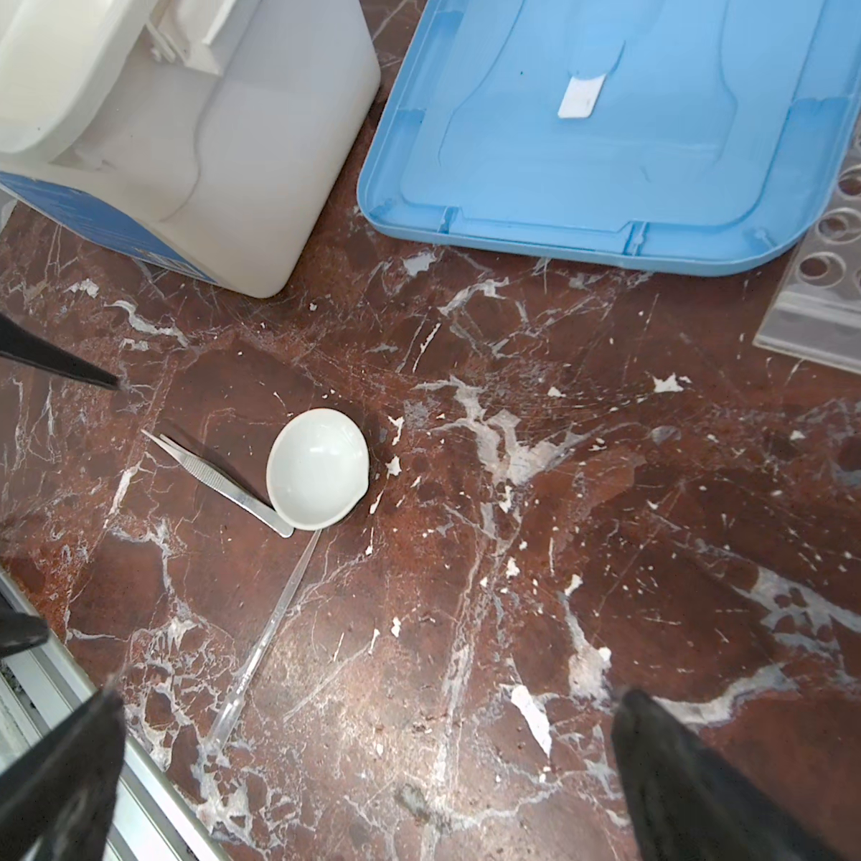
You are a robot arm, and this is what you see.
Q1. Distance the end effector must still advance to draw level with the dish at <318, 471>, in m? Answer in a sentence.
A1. The dish at <318, 471> lies ahead of the gripper tips, along the gripper axis, by 0.186 metres.

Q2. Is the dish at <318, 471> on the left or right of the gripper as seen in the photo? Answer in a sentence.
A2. To line up with the dish at <318, 471>, the gripper must shift left.

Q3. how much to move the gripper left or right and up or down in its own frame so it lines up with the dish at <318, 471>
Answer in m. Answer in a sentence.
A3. To center the dish at <318, 471> on the tool axis, the gripper moves 0.023 metres to the left and 0.060 metres down.

